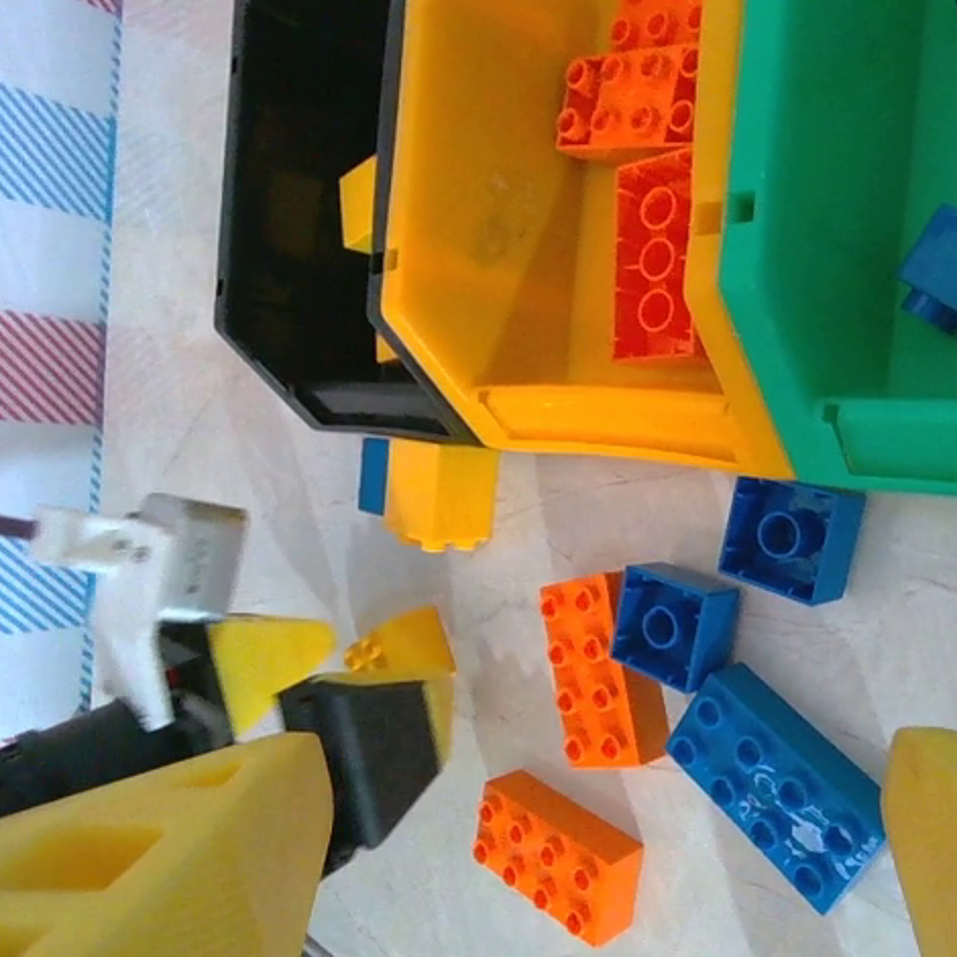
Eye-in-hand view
Would a small pan to the left move the blue brick at (789,789) closer to the edge of the picture? Answer: Yes.
If a curtain were drawn across the photo starting from the right edge, would the blue brick at (789,789) be hidden before the centre is? Answer: Yes.
In photo terms, if a rope tied to the blue lego at (674,632) is pulled rightwards, does the blue lego at (674,632) move toward the centre or away from the centre? Answer: Away from the centre.
Turning the picture 90 degrees clockwise into portrait, which half would hold the blue lego at (674,632), the top or bottom? Answer: Bottom.
